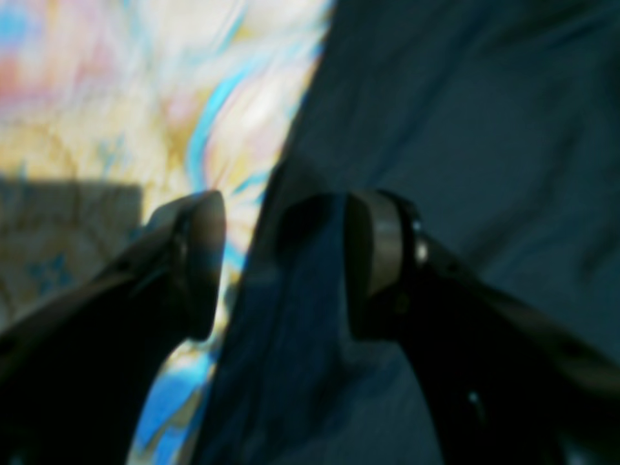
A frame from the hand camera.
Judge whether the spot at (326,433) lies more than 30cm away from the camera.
No.
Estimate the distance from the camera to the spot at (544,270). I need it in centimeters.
16.3
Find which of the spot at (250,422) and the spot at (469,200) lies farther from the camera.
spot at (469,200)
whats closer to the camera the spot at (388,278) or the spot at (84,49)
spot at (388,278)
